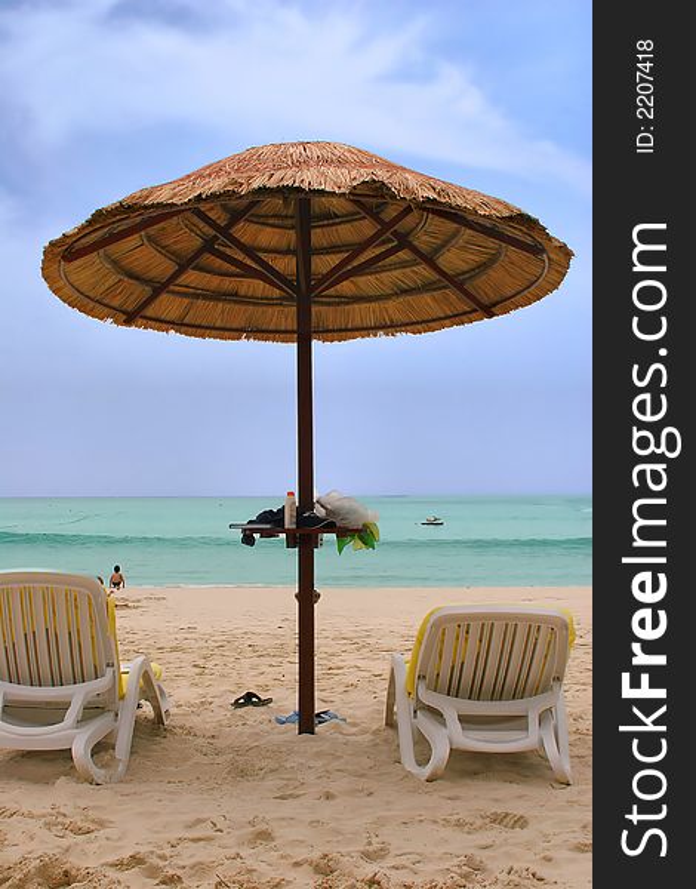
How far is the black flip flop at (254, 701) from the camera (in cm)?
487.9
